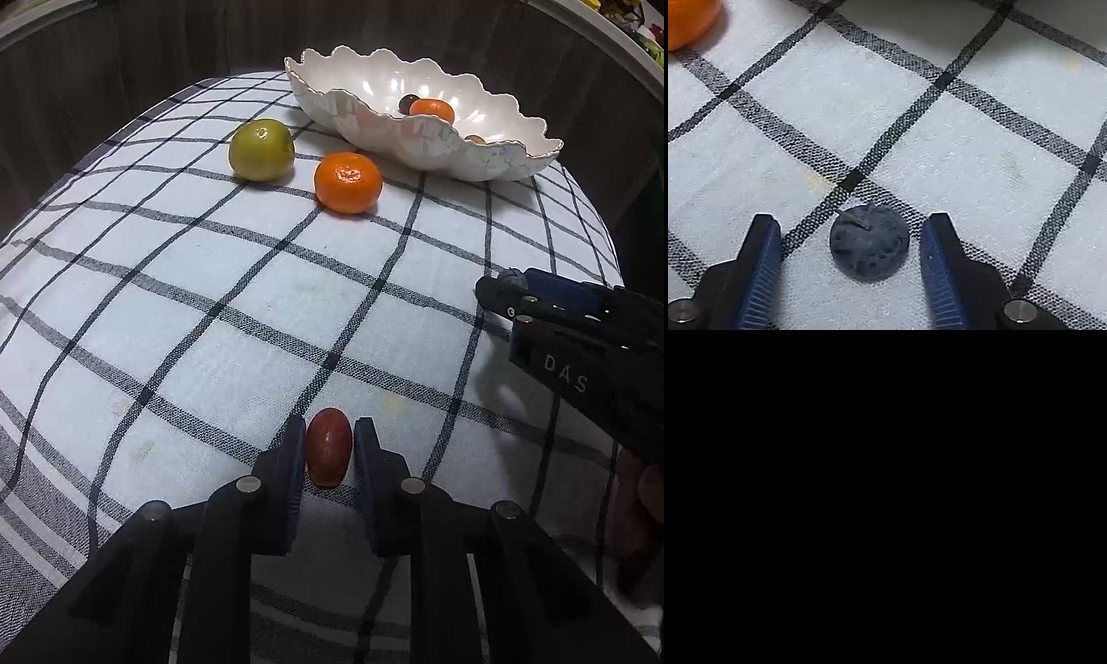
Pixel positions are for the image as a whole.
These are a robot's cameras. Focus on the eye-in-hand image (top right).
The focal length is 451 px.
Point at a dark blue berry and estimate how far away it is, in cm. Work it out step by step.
Location: (868, 247)
Edge pixels: (829, 242), (909, 242)
Size in the image = 909 − 829 = 80 px
True size ≈ 2.2 cm
Distance from the camera = focal length × true size ÷ size in the image = 451 × 2.2 ÷ 80 = 12.4 cm
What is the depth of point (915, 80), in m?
0.165
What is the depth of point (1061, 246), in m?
0.122
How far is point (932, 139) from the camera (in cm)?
14.9
